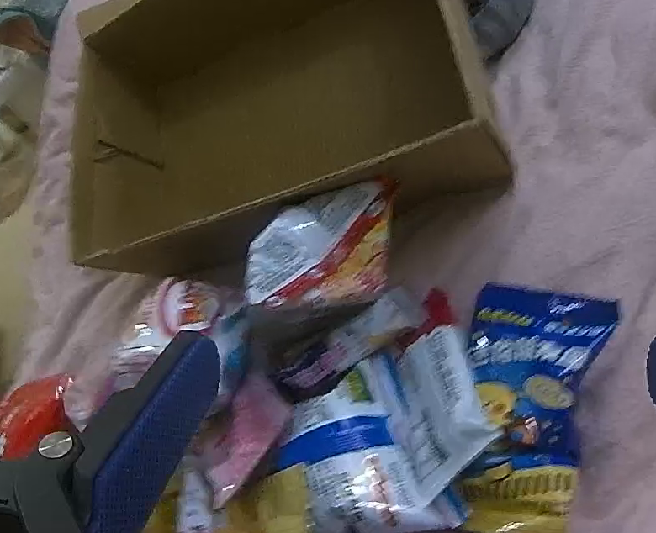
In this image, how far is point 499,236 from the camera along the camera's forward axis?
0.27 m

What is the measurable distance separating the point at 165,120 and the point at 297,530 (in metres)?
0.36

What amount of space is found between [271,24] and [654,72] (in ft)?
0.94

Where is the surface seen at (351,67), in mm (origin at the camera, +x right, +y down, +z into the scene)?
(14, -141, 351)

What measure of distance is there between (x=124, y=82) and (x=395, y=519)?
378mm

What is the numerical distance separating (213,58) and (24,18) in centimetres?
37.1

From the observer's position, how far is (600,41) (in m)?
0.28

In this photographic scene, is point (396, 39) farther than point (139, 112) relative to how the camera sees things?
No

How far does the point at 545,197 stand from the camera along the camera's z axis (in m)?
0.26

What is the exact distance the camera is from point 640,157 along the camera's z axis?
0.24m

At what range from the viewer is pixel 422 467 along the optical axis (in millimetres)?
200

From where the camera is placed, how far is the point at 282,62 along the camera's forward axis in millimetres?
383

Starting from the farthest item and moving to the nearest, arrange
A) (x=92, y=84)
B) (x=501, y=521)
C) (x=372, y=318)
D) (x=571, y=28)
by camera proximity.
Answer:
(x=92, y=84) → (x=571, y=28) → (x=372, y=318) → (x=501, y=521)

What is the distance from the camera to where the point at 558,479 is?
6.67 inches

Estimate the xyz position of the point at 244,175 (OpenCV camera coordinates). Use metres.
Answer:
(-0.064, -0.067, 0.385)

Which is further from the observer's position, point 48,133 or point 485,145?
point 48,133

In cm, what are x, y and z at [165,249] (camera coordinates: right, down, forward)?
(-10.1, -0.8, 31.1)

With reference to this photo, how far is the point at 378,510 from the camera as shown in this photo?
0.616 ft

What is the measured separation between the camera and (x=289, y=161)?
0.36 meters

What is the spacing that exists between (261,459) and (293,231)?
0.353 feet

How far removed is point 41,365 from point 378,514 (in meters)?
0.37

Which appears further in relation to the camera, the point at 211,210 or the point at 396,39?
the point at 211,210

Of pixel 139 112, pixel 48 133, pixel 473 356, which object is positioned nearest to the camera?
pixel 473 356
